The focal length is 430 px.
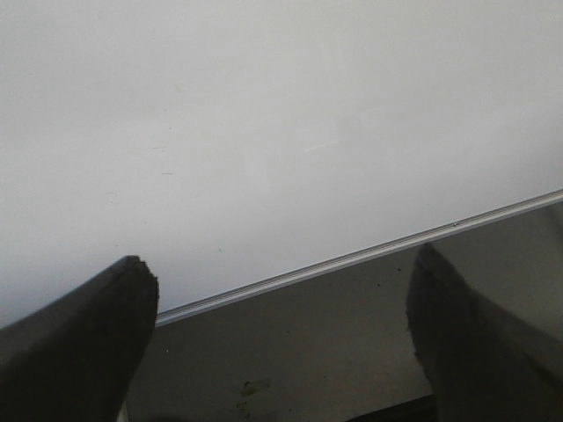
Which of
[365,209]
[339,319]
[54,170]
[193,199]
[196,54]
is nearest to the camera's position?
[196,54]

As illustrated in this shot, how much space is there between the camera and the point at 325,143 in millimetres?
369

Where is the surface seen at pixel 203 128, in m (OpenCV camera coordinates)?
(-0.061, -0.048, 0.332)

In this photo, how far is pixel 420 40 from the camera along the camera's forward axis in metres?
0.334

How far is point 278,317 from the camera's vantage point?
1.114m

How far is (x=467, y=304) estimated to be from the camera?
0.085 metres

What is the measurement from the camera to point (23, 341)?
0.236ft

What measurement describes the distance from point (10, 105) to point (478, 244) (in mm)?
1141

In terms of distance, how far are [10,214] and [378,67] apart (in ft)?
1.005

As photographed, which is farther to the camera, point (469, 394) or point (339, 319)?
point (339, 319)

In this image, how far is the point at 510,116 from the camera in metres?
0.398

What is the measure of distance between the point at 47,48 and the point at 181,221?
0.552 feet

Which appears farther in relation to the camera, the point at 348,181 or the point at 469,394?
the point at 348,181

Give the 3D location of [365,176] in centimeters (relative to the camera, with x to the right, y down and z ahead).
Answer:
(7.7, -1.4, 40.0)

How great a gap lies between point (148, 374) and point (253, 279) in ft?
2.551

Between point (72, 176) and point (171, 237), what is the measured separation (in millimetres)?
99

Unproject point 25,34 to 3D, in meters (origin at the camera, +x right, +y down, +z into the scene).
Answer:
(-0.157, -0.096, 0.265)

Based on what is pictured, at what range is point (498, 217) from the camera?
477 millimetres

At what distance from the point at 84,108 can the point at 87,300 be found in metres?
0.249

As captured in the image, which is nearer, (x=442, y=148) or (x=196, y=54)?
(x=196, y=54)

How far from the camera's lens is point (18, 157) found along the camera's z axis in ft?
1.015

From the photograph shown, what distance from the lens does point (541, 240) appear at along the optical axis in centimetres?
116.3

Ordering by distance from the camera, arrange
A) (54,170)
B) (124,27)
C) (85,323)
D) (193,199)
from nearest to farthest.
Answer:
(85,323), (124,27), (54,170), (193,199)
